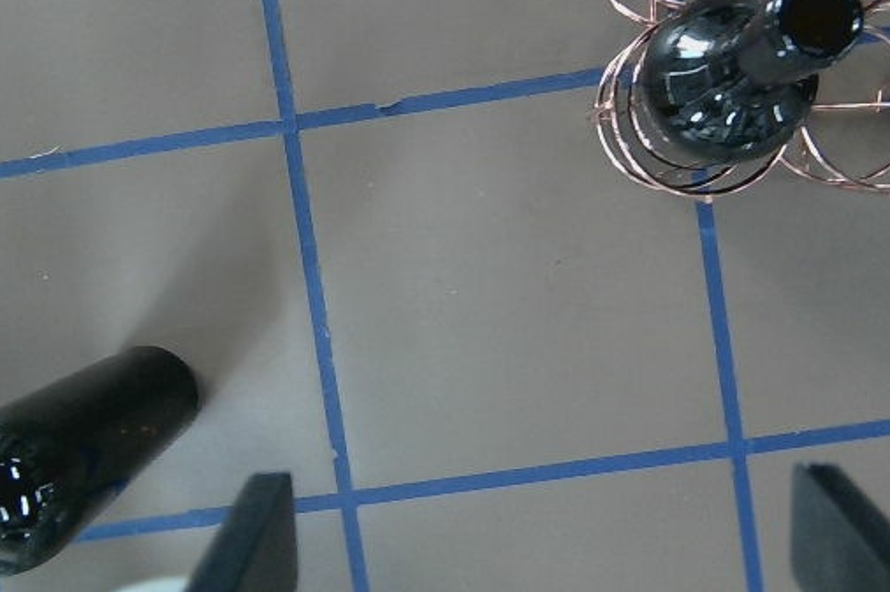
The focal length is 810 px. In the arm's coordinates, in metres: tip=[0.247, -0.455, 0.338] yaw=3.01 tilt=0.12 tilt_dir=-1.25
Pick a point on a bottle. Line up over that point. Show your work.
Bottle: pixel (18, 482)
Going straight down, the gripper lands at: (527, 285)
Gap right in the picture: about -0.221 m
Gap up in the picture: about -0.066 m
Picture right, in the arm's axes = (cos(yaw), sin(yaw)) = (cos(3.01), sin(3.01)) = (-0.991, 0.131)
Picture up, in the arm's axes = (-sin(yaw), cos(yaw)) = (-0.131, -0.991)
Move = gap right * picture right + gap up * picture up = -0.221 * (-0.991, 0.131) + (-0.066) * (-0.131, -0.991) = (0.228, 0.036) m
Target = tip + move = (0.247, -0.455) + (0.228, 0.036) = (0.475, -0.419) m
Distance to move = sqrt(0.228^2 + 0.036^2) = 0.231 m
Already lined up (within 0.02 m)? 0.231 >= 0.02, so no
